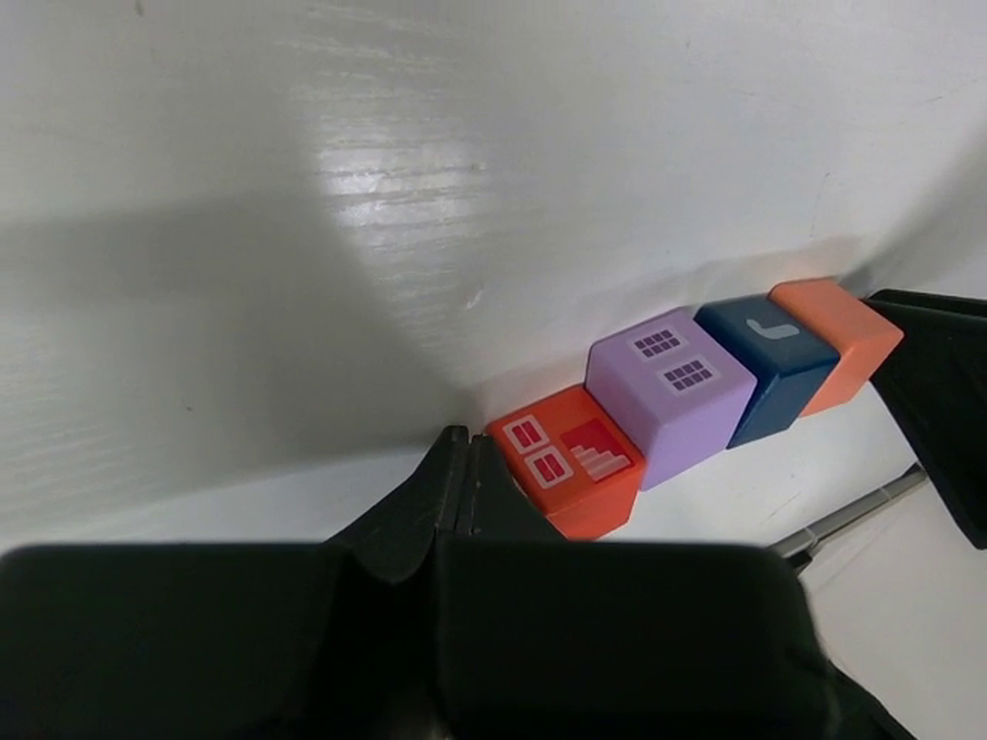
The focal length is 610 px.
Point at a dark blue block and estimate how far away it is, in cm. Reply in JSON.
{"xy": [790, 361], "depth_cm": 15.4}
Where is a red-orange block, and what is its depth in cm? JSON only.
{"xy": [574, 463], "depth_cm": 14.3}
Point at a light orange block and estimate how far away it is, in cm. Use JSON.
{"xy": [861, 335], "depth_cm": 16.6}
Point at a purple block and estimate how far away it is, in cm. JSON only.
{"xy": [673, 389], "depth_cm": 14.2}
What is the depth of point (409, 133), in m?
0.090
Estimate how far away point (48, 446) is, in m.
0.095
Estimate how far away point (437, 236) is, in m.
0.106
